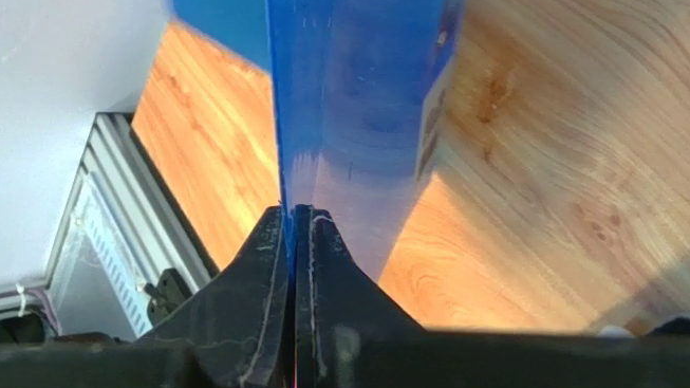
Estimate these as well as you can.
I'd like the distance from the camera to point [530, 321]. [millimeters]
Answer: 385
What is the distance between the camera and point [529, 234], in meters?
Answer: 0.378
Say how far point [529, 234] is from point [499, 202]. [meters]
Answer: 0.025
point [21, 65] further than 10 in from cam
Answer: yes
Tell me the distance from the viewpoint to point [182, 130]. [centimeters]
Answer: 61.9
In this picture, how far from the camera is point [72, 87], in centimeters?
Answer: 69.5
